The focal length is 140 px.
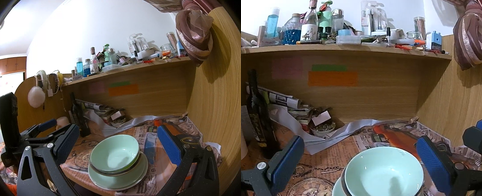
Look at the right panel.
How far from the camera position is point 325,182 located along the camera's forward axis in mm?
287

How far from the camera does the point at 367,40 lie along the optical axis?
37.1cm

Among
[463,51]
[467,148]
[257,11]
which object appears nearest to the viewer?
[463,51]

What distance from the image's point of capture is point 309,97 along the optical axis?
0.559 meters

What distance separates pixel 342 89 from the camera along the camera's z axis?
22.85 inches

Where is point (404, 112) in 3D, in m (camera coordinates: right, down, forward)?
(0.218, 0.071, 0.665)

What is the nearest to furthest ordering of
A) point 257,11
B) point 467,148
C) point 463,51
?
point 463,51, point 467,148, point 257,11

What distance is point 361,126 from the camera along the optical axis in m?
0.622

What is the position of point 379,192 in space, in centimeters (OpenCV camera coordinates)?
(3.6, 18.4, 22.1)

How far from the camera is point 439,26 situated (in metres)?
0.495

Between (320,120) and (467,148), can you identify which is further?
(320,120)

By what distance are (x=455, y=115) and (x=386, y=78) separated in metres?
0.340

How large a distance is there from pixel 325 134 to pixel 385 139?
23.9 centimetres

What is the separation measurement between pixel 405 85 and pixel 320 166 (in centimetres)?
50.6

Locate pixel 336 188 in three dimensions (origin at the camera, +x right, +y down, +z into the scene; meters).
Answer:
(-0.052, 0.187, 0.236)

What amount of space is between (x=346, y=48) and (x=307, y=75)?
0.898 ft

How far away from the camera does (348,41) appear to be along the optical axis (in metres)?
0.324

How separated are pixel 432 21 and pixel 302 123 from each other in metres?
0.740

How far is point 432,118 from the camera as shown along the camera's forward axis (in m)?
0.538

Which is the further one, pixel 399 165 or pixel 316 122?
pixel 316 122

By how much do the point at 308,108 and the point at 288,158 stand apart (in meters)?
0.452

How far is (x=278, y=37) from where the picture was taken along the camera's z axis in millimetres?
332
